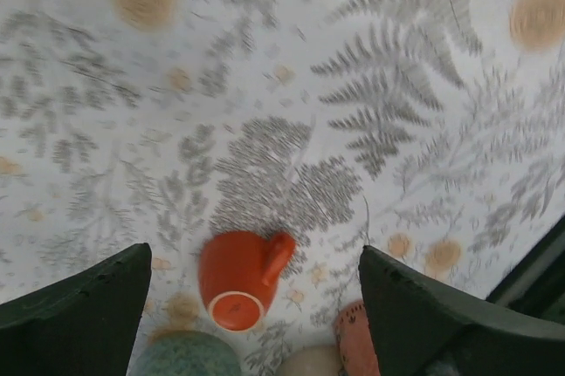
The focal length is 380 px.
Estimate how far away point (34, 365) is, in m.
0.073
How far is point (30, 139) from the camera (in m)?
0.255
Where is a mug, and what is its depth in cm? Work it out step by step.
Position in the image: (244, 261)
Endpoints: (216, 323), (255, 234)
Span in pixels = √((255 - 216)² + (323 - 234)²) = 97 px
Real span ≈ 7.1 cm
Depth = focal length · real span / span in pixels = 380 · 7.1 / 97 = 27.8 cm
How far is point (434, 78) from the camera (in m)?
0.238
